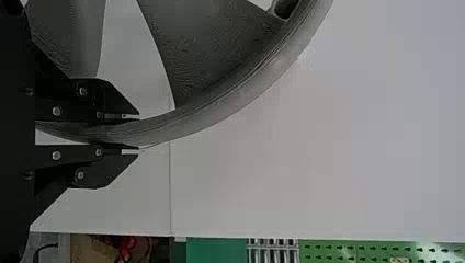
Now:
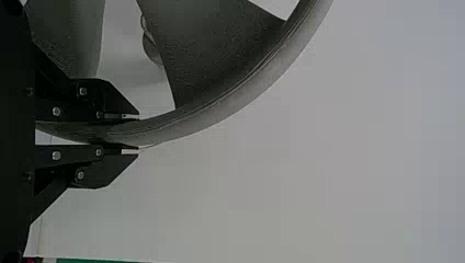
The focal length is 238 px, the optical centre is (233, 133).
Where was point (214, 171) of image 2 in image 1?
[328, 148]
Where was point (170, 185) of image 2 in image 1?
[286, 165]
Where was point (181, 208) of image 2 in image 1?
[299, 186]
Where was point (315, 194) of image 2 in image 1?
[438, 164]
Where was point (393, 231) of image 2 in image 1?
out of view
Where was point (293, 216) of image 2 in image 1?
[416, 187]
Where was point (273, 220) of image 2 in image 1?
[395, 192]
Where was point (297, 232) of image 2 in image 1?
[423, 203]
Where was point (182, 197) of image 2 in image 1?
[299, 176]
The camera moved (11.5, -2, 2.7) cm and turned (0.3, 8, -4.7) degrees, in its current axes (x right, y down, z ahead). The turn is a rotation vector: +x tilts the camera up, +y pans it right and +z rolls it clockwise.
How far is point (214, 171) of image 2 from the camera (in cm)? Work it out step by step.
Same point in image 1: (328, 148)
Lens distortion: small
Corrected for the turn = (328, 148) rotated by (-0.3, -8, 4.7) degrees = (290, 155)
Shift in x = 290 - 214 = 76 px
Pixels from centre = 290 - 233 = 57 px
Depth = (focal length · move right - pixels from centre · move ahead) / shift = (238 · 11.5 - 57 · 2.7) / 76 = (2737 - 153.9) / 76 = 2583.1 / 76 = 34.0 cm
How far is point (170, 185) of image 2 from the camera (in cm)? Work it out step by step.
Same point in image 1: (286, 165)
Lens distortion: small
Corrected for the turn = (286, 165) rotated by (-0.3, -8, 4.7) degrees = (249, 168)
Shift in x = 249 - 170 = 79 px
Pixels from centre = 249 - 233 = 16 px
Depth = (focal length · move right - pixels from centre · move ahead) / shift = (238 · 11.5 - 16 · 2.7) / 79 = (2737 - 43.2) / 79 = 2693.8 / 79 = 34.1 cm
